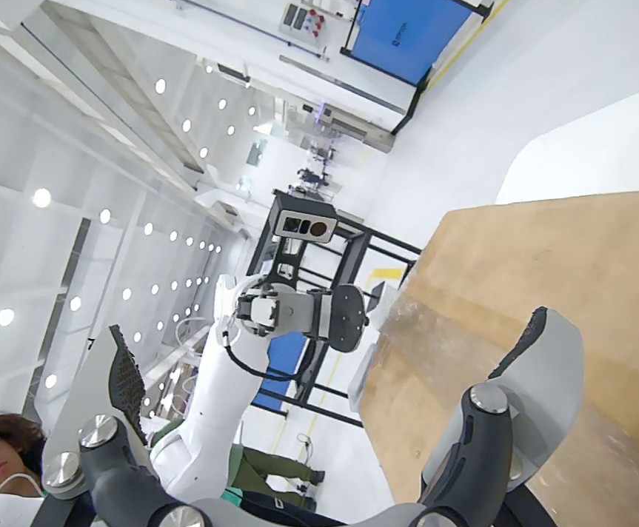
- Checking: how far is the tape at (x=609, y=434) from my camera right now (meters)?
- Depth: 0.127 meters.
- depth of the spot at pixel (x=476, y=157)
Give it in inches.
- Looks like 95.3 inches.
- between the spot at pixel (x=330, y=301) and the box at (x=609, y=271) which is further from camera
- That would be the spot at pixel (x=330, y=301).
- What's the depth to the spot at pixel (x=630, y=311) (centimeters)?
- Somewhere near 14.1 centimeters.
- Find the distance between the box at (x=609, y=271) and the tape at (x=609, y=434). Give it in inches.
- roughly 2.9 inches
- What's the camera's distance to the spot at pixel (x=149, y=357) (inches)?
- The depth is 229.6 inches.
